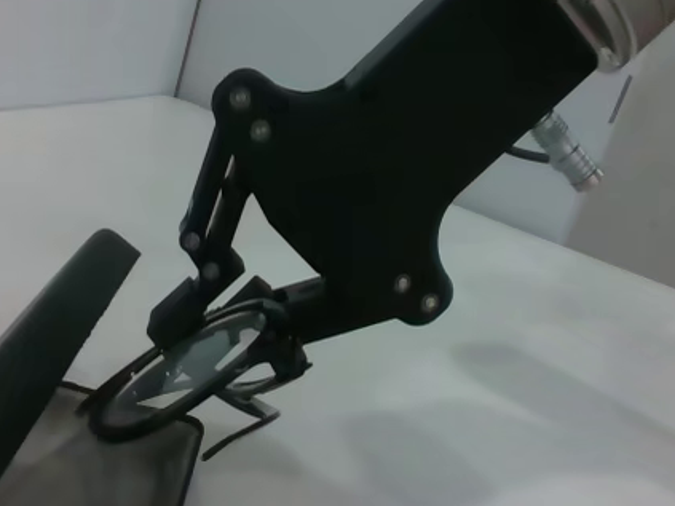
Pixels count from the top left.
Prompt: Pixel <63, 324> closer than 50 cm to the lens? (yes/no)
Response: yes

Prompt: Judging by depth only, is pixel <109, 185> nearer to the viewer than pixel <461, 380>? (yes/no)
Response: no

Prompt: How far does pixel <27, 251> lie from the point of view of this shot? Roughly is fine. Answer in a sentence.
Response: Along the camera's viewing axis, pixel <27, 251> is 49 cm out.

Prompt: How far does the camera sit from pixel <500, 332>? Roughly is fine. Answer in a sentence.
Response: From the lens, pixel <500, 332> is about 61 cm away.

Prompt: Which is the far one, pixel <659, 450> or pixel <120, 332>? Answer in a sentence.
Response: Comparing how far pixel <659, 450> and pixel <120, 332> are from the camera, the farther is pixel <659, 450>.

